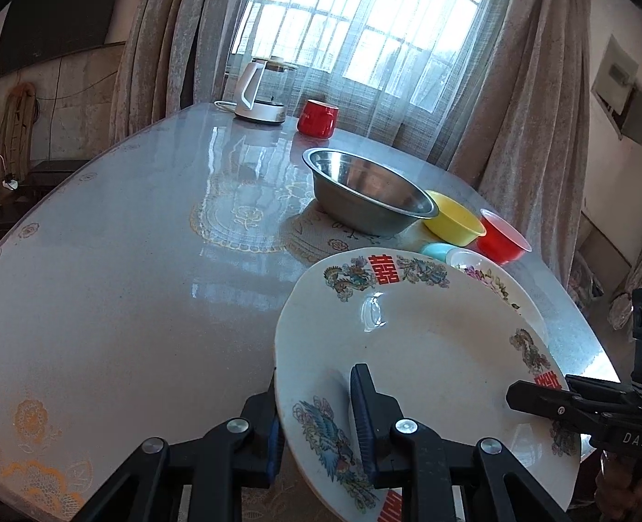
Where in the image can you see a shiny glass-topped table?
(115, 274)

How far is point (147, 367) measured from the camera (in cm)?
12.5

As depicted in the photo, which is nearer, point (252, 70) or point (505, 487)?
point (505, 487)

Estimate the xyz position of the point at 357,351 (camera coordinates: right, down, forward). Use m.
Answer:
(0.020, 0.048, 0.145)

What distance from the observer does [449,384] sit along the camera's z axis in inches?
5.86

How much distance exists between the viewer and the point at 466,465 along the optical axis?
0.185ft

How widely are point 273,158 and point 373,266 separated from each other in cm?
33.0

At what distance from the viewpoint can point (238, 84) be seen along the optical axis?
526 mm

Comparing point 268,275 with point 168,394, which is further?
point 268,275

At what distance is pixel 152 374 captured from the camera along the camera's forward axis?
124 mm

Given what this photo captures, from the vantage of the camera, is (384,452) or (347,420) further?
(347,420)

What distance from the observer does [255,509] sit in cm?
8.7

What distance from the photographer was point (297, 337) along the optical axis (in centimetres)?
11.3

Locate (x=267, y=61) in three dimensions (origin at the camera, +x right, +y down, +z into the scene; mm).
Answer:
(-122, -473, 536)

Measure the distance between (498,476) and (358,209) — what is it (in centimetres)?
25.8

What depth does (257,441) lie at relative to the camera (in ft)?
0.225

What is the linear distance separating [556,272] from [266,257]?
5.521 feet

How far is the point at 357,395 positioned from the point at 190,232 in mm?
196
